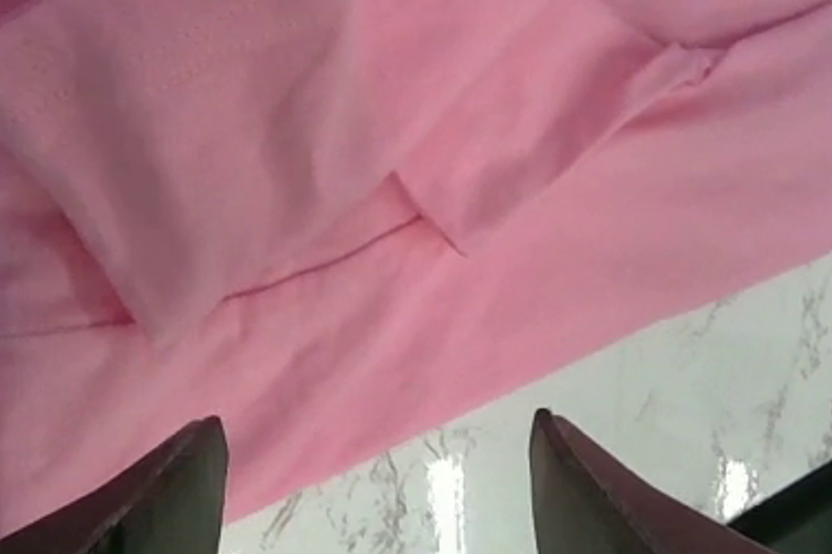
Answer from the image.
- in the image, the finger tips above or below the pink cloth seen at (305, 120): below
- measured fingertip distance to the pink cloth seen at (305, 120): 7.8 centimeters
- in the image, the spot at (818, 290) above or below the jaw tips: above
